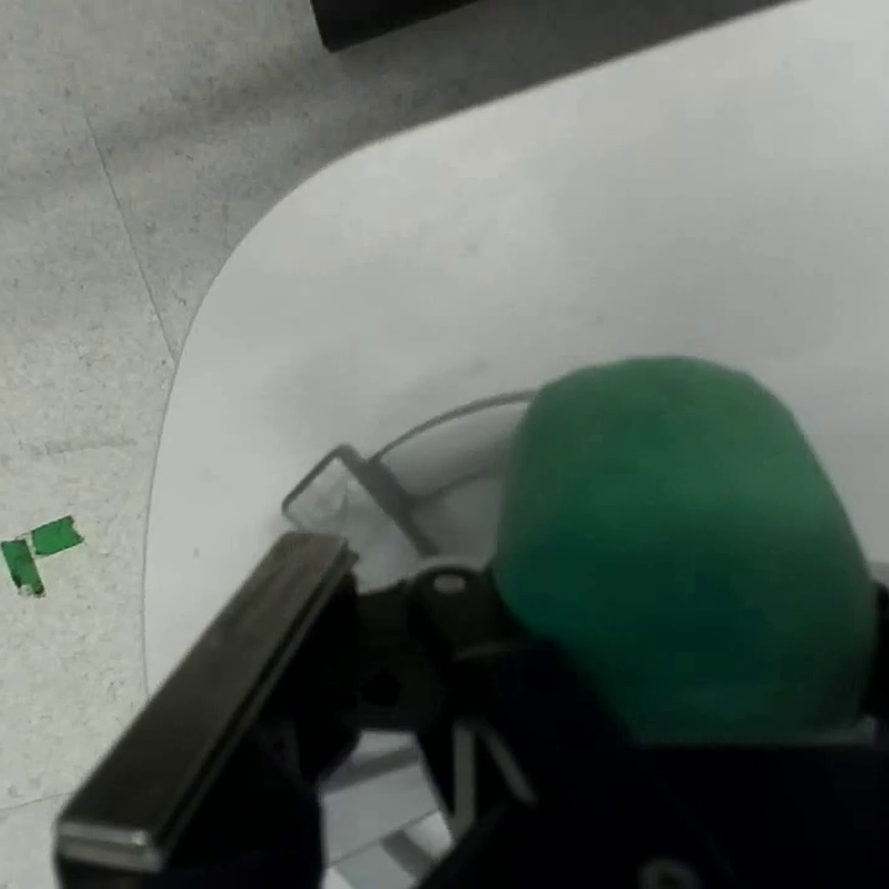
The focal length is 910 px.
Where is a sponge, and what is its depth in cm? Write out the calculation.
Position in the image: (680, 566)
Edges: (496, 551), (859, 551)
Size in the image = 859 - 496 = 363 px
True size: about 5.2 cm
Depth = focal length * true size / size in the image = 910 * 5.2 / 363 = 13.0 cm
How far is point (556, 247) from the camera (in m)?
0.196
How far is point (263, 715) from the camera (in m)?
0.099
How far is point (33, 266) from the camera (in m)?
0.695
